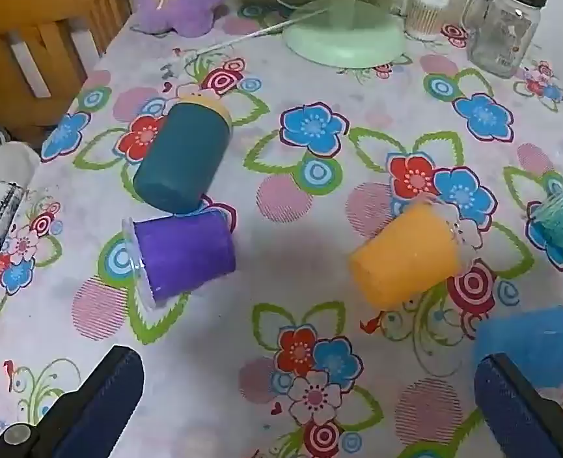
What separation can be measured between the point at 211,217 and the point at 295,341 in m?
0.119

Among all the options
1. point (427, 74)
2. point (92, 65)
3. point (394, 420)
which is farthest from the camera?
point (92, 65)

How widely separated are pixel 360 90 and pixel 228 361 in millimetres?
346

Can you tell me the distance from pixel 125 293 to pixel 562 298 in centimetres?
41.6

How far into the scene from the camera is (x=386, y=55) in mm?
494

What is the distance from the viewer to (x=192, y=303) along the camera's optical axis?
330 mm

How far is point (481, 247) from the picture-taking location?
0.352 m

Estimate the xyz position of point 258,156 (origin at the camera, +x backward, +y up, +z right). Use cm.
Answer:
(-41.1, 7.5, -2.4)

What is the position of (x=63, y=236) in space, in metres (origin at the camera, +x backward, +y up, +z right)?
(-0.367, -0.007, -0.224)

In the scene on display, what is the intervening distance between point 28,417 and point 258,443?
20.8cm

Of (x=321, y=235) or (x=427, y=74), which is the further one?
(x=427, y=74)

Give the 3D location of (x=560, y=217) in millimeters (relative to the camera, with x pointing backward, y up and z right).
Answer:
(-314, 12, 265)

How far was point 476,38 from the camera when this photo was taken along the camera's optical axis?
47.4cm

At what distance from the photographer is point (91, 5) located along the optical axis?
54.1cm

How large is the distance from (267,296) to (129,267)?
131mm

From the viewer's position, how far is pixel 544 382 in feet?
0.795

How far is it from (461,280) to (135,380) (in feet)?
1.010

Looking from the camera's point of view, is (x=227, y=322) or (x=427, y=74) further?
(x=427, y=74)

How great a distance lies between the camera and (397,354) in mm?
304

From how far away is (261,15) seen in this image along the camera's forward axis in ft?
1.848

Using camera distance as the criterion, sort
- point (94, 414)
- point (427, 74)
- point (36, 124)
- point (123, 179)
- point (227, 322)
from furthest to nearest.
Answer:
point (36, 124)
point (427, 74)
point (123, 179)
point (227, 322)
point (94, 414)

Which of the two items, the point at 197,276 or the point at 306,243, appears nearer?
the point at 197,276

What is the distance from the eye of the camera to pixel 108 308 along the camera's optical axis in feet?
1.078
